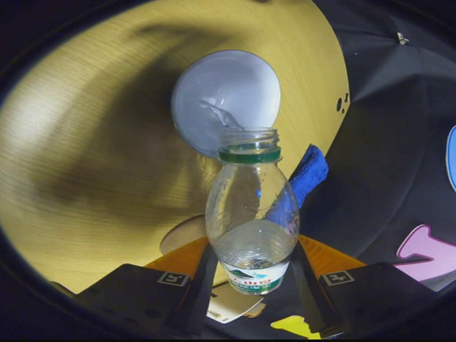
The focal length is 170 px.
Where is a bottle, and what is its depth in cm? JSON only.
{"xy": [251, 208], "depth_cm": 9.6}
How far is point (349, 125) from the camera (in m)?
0.504
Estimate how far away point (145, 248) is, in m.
0.142
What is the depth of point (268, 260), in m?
0.104
